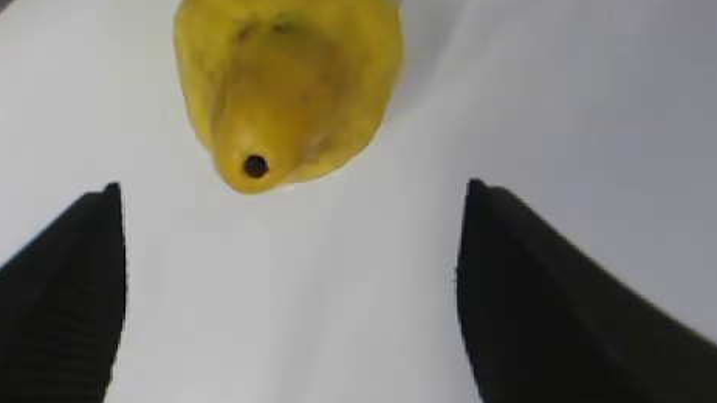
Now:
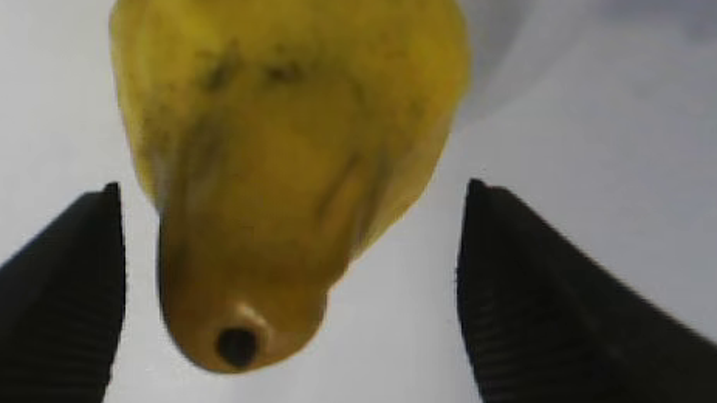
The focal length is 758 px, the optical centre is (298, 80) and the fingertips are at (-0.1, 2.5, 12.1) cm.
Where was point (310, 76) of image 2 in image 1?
[298, 30]
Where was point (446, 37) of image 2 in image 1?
[384, 19]
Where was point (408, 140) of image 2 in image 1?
[358, 75]
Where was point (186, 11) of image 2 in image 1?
out of view
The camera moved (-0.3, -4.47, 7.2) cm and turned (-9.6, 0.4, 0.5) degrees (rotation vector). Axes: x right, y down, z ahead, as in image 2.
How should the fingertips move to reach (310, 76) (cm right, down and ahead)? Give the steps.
In image 1: (298, 30)
Lens distortion: small
Corrected for the turn = (298, 30) rotated by (9.6, -0.4, -0.5) degrees = (292, -100)
Disparity in y = -100 - 76 = -176 px
Pixels from centre = -100 - 80 = -180 px
Depth = (focal length * move down - pixels from centre * move ahead) / disparity = (758 * (-4.47) - (-180) * 7.2) / (-176) = (-3388.26 - (-1296)) / (-176) = -2092.26 / (-176) = 11.9 cm
Right of the camera = (x - centre x) * depth / focal length = (310 - 298) * 11.9 / 758 = 0.2 cm
Down from the camera = (y - centre y) * depth / focal length = (76 - 80) * 11.9 / 758 = -0.1 cm
From the fingertips = (right, down, depth) - fingertips = (0.2, -0.1, 11.9) - (-0.1, 2.5, 12.1) = (0.3, -2.6, -0.2) cm
Between the fingers? no
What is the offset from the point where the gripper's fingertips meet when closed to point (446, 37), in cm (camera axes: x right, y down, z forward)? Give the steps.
In image 1: (384, 19)
Lens distortion: small
Corrected for the turn = (384, 19) rotated by (9.6, -0.4, -0.5) degrees = (380, -112)
Disparity in y = -112 - 37 = -149 px
Pixels from centre = -112 - 80 = -192 px
Depth = (focal length * move down - pixels from centre * move ahead) / disparity = (758 * (-4.47) - (-192) * 7.2) / (-149) = (-3388.26 - (-1382.4)) / (-149) = -2005.86 / (-149) = 13.5 cm
Right of the camera = (x - centre x) * depth / focal length = (446 - 298) * 13.5 / 758 = 2.6 cm
Down from the camera = (y - centre y) * depth / focal length = (37 - 80) * 13.5 / 758 = -0.8 cm
From the fingertips = (right, down, depth) - fingertips = (2.6, -0.8, 13.5) - (-0.1, 2.5, 12.1) = (2.7, -3.3, 1.4) cm
Between the fingers? no
